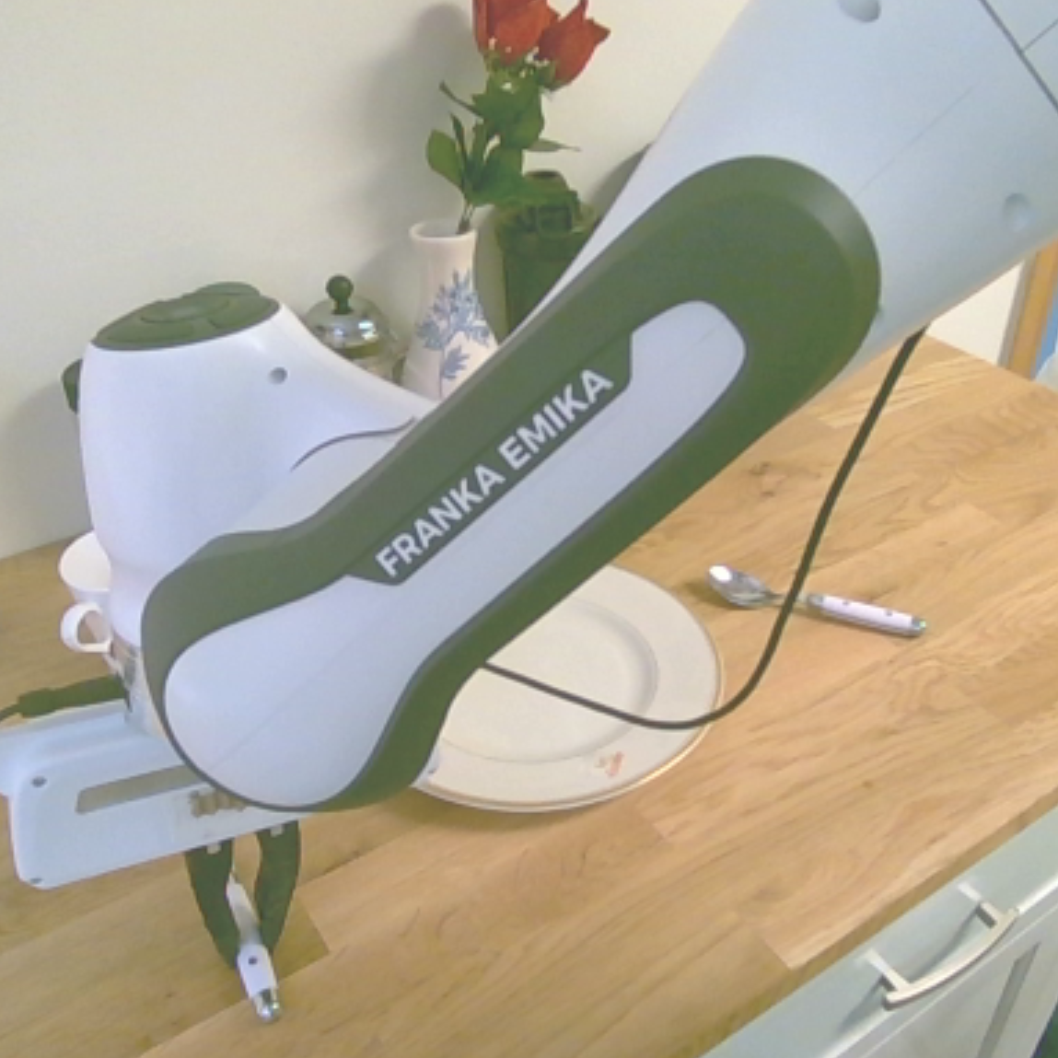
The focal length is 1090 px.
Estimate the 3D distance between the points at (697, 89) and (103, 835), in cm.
39.2
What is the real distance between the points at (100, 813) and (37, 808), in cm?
2.7
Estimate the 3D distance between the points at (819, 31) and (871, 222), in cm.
4.7
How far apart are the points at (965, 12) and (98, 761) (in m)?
0.412
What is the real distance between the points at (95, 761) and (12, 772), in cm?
3.2
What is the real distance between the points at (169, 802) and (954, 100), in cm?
41.3
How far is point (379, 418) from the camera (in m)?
0.394
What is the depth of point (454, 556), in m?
0.292
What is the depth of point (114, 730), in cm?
46.6
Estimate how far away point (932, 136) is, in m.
0.257
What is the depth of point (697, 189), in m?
0.257
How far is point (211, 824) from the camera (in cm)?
50.7
